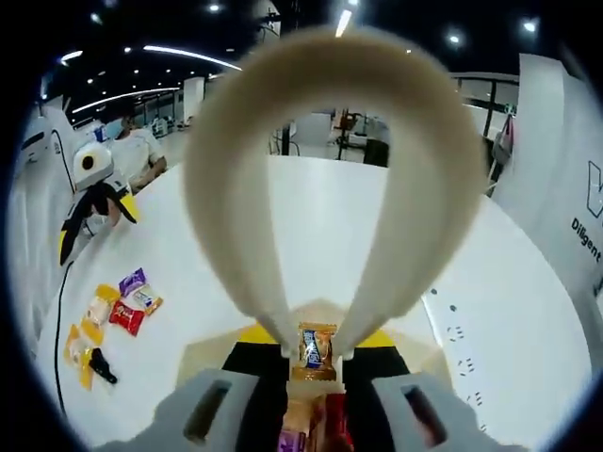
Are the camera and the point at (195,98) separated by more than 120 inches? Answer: Yes.
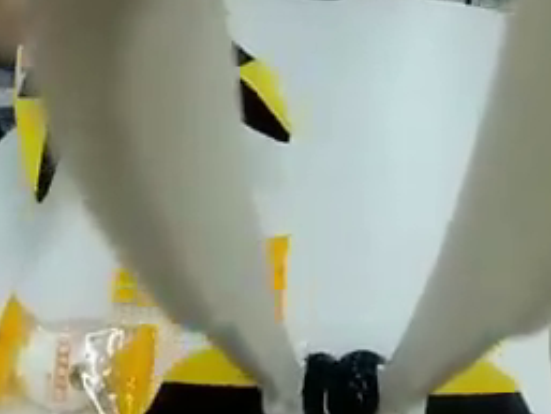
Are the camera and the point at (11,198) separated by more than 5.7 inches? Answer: Yes.
